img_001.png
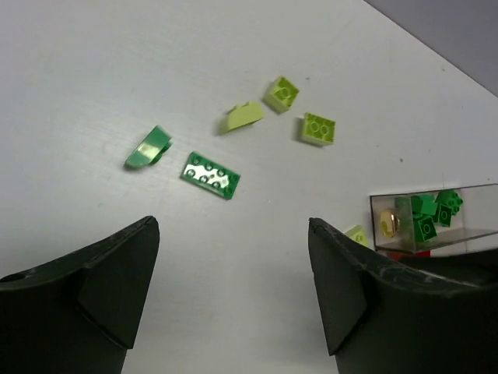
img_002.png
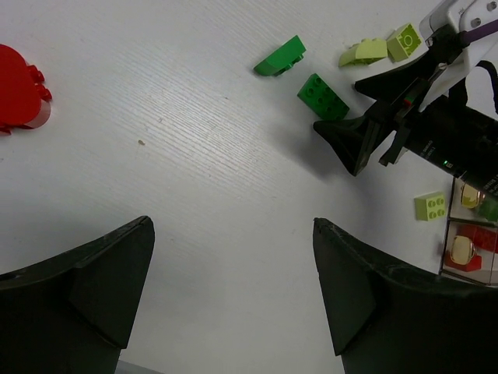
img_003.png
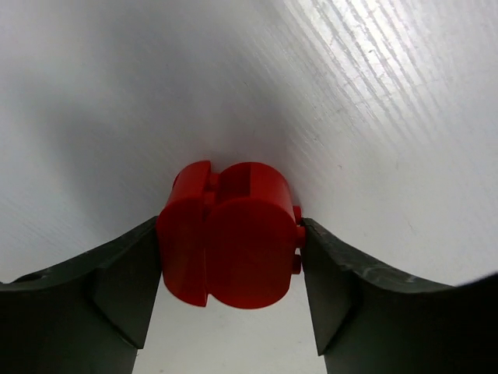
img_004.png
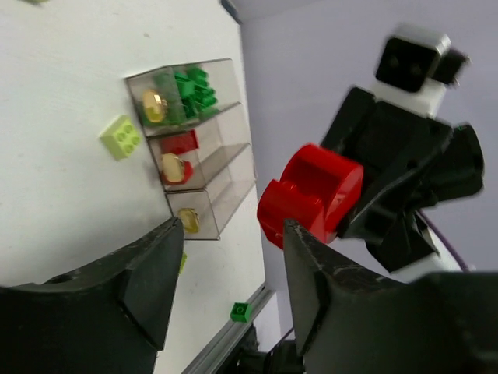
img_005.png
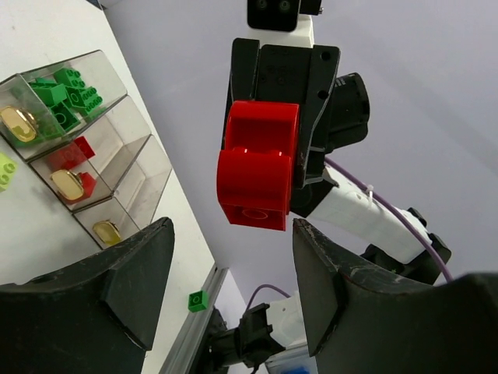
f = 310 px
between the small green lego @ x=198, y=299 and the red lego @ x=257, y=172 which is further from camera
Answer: the small green lego
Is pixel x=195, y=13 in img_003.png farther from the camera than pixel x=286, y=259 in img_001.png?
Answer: no
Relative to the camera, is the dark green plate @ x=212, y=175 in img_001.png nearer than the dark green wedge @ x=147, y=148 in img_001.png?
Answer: no
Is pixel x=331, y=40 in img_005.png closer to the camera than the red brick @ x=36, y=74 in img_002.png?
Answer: no
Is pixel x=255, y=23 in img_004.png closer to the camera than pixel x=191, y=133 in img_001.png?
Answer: no
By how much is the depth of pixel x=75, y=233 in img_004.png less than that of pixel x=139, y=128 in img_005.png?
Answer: 26.5 cm
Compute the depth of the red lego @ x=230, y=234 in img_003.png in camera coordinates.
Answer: 12.1 cm
